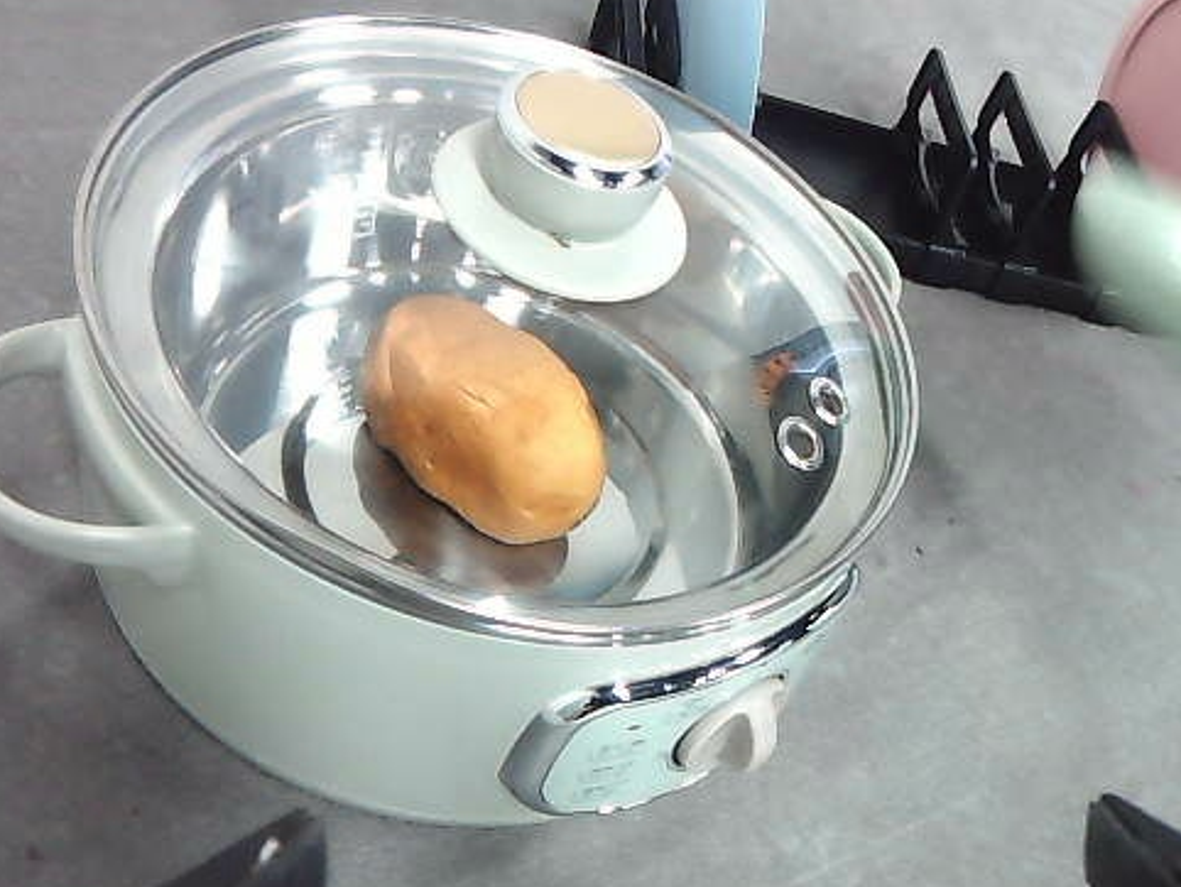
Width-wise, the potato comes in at 8.9 centimeters.
